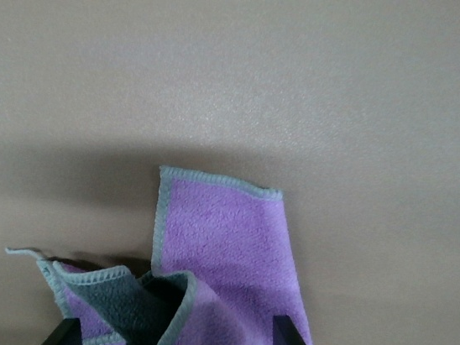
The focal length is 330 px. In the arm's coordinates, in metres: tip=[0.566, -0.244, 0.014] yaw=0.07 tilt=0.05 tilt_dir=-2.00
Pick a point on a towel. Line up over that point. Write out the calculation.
Towel: at (182, 333)
Going straight down, the gripper lands at: (178, 321)
Error right in the image ≈ 0.003 m
Error up in the image ≈ 0.007 m (measured parallel to the ground, though from here the point appears below the landing spot)
Image right, in the arm's axes = (cos(yaw), sin(yaw)) = (cos(0.07), sin(0.07)) = (0.998, 0.070)
Image up, in the arm's axes = (-sin(yaw), cos(yaw)) = (-0.070, 0.998)
Move = error right × image right + error up × image up = 0.003 × (0.998, 0.070) + 0.007 × (-0.070, 0.998) = (0.003, 0.007) m
Goal = tip + move = (0.566, -0.244) + (0.003, 0.007) = (0.569, -0.237) m
Distance to move = √(0.003² + 0.007²) = 0.008 m
Lined up before moving (within 0.02 m)? 0.008 < 0.02, so yes
